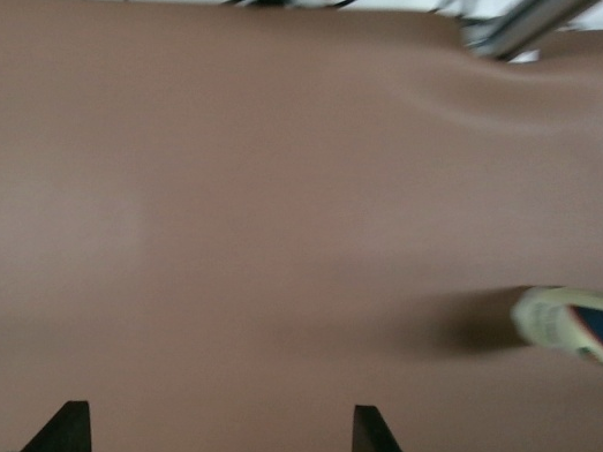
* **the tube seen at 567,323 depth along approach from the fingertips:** 272 millimeters.
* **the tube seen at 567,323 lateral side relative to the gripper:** Right.
